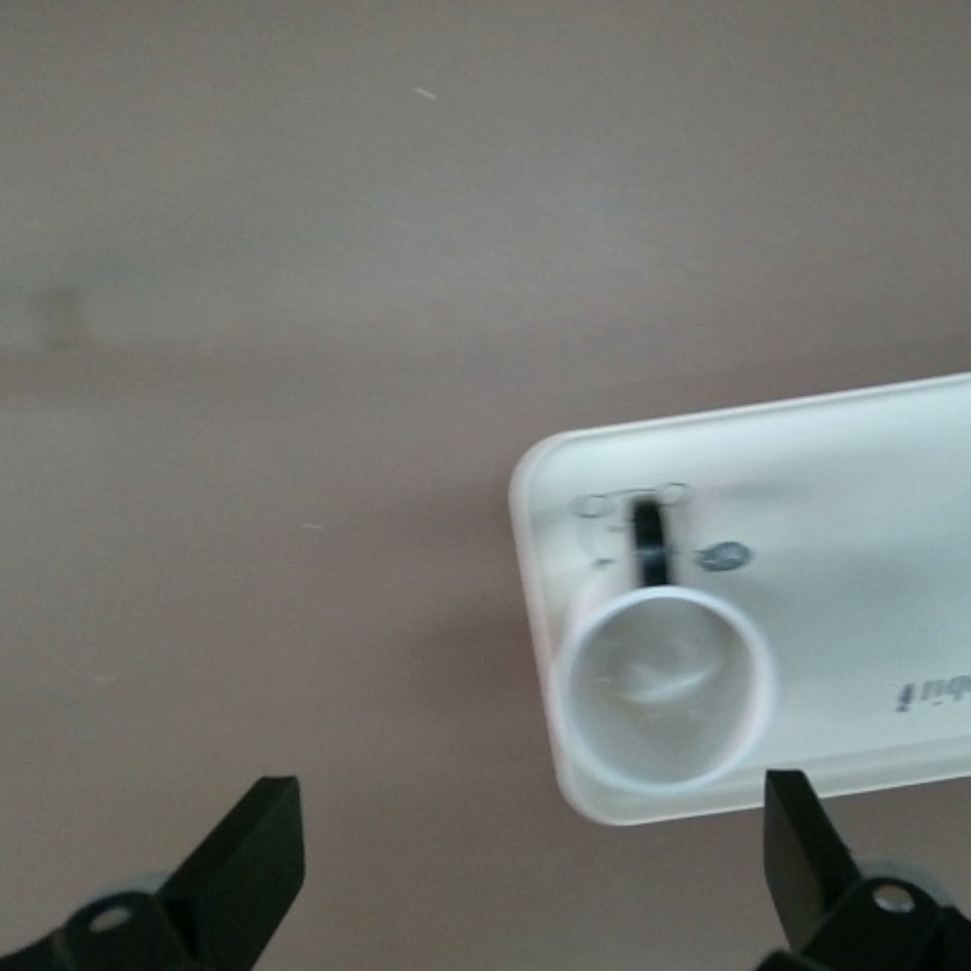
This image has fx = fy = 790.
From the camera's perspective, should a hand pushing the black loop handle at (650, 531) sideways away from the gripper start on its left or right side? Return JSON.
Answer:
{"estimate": "left"}
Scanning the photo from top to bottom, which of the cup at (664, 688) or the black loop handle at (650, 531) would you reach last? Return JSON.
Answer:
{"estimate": "the cup"}
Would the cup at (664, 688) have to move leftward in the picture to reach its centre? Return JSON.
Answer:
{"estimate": "yes"}
